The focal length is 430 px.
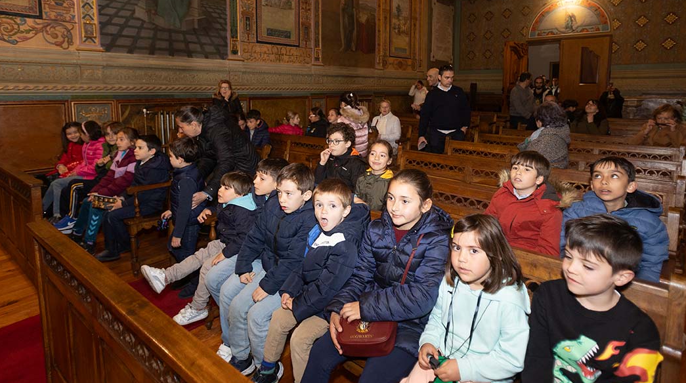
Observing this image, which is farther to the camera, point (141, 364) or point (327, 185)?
point (327, 185)

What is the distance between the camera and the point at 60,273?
215cm

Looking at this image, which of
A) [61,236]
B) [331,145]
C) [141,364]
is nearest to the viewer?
[141,364]

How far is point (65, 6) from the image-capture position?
6.28m

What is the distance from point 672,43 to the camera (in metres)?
10.8

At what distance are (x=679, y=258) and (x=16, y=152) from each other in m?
7.69

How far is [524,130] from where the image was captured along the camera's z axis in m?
6.89

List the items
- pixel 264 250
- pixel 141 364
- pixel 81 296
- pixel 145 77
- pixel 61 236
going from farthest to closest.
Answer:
pixel 145 77 → pixel 264 250 → pixel 61 236 → pixel 81 296 → pixel 141 364

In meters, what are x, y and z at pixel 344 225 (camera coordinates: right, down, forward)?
(0.01, 0.19, 2.35)

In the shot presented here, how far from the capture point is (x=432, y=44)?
13470 millimetres

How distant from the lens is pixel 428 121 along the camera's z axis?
549 centimetres

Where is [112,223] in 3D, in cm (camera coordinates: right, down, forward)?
(-217, 30, 423)

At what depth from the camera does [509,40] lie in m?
13.2

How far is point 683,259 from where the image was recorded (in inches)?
137

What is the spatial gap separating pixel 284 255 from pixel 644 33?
12804 millimetres

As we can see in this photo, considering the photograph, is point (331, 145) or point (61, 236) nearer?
point (61, 236)

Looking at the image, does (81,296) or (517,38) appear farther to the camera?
(517,38)

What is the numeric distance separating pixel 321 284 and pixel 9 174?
3.23m

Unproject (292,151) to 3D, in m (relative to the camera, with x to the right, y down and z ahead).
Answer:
(-0.69, -0.56, 6.05)

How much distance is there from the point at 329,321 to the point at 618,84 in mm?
12674

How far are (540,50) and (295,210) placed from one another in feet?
42.1

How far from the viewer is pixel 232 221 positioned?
3194 millimetres

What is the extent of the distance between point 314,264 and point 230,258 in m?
0.92
